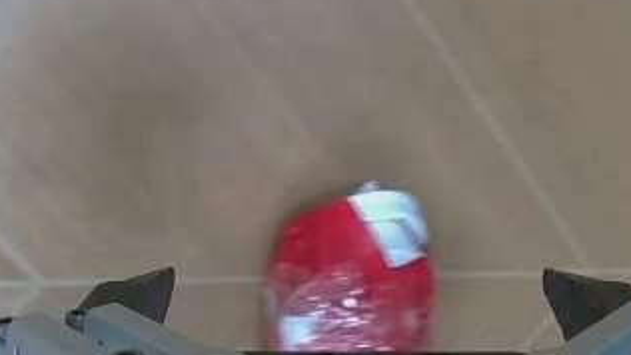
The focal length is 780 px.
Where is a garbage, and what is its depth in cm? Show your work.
Location: (350, 272)
Opposite edges: (266, 268), (432, 268)
Apparent size = 432 - 266 = 166 px
Real size ~ 5.2 cm
Depth = focal length * real size / apparent size = 780 * 5.2 / 166 = 24.4 cm
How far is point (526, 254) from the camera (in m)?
0.296
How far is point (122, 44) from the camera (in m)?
0.230
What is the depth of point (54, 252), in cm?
22.8
